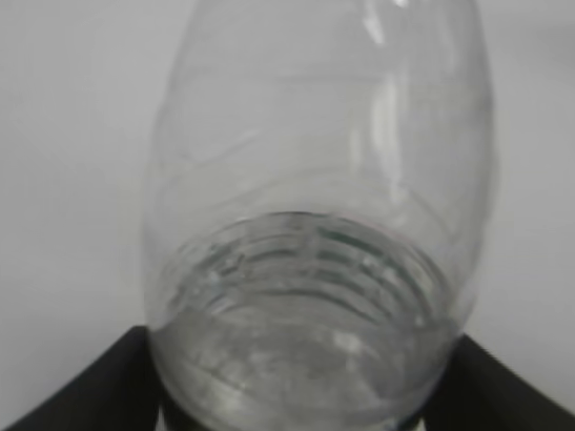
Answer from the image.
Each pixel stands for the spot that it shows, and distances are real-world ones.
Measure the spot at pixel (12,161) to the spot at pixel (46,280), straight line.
80 millimetres.
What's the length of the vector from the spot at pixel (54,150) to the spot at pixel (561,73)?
361 millimetres.
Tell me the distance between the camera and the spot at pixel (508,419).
79 millimetres.
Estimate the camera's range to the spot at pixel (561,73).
396 millimetres.
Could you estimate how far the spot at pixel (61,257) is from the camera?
210 millimetres.
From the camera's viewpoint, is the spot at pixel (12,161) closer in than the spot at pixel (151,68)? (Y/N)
Y.
